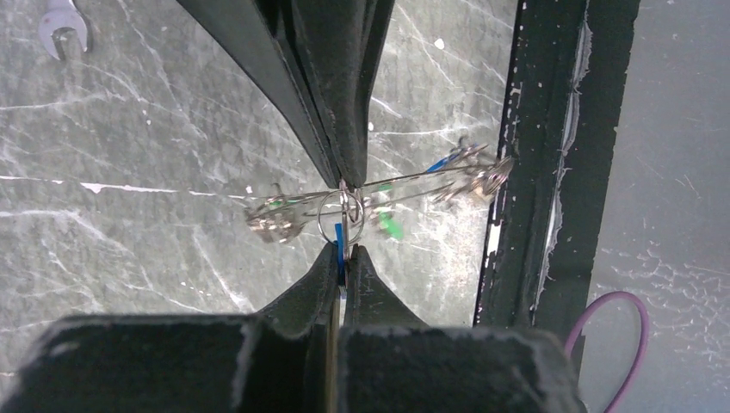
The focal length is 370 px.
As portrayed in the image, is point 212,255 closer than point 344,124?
No

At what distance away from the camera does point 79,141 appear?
0.380 m

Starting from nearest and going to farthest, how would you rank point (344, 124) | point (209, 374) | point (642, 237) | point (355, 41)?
point (209, 374)
point (355, 41)
point (344, 124)
point (642, 237)

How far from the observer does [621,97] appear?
0.376 metres

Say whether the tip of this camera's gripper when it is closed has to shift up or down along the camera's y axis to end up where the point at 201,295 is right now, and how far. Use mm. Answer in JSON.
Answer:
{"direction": "down", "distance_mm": 78}

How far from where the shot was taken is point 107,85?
372mm

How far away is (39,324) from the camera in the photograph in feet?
1.338

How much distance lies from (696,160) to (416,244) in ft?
1.012

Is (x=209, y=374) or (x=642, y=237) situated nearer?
(x=209, y=374)

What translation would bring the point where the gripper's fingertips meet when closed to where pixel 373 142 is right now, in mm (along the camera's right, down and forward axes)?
(16, -86, 234)

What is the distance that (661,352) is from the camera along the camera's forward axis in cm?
41.8

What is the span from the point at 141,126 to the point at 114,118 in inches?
1.11

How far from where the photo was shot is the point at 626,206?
393mm

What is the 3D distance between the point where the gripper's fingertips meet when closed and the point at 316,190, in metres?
0.248

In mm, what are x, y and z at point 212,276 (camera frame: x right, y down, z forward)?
(-165, 74, 402)

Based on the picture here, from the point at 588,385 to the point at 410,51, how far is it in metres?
0.422

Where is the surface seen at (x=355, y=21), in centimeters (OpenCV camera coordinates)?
(-0.2, -4.2, 8.2)

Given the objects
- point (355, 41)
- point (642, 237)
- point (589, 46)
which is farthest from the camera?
point (642, 237)

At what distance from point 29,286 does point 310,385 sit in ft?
1.644

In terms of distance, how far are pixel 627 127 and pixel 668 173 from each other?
6.8 centimetres

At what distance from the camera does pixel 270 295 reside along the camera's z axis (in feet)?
1.332

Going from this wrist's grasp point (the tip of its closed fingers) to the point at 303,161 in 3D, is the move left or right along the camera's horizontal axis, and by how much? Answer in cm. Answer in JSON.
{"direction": "left", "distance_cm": 5.7}

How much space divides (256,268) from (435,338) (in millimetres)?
392

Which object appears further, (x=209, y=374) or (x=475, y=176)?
(x=475, y=176)

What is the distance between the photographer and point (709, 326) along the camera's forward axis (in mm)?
415

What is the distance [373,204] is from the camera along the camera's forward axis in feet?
1.291

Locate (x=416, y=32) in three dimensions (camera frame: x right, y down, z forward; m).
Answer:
(0.052, -0.176, 0.368)
